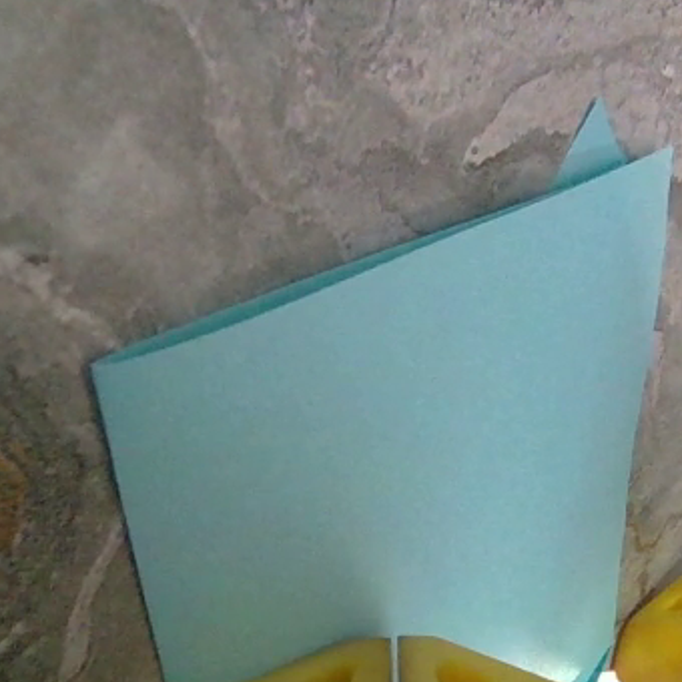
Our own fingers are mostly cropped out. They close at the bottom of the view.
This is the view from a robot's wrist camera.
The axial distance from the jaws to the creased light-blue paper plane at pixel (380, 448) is 5 mm.
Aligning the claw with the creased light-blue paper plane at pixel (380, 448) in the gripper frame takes 1 mm left and 29 mm up.
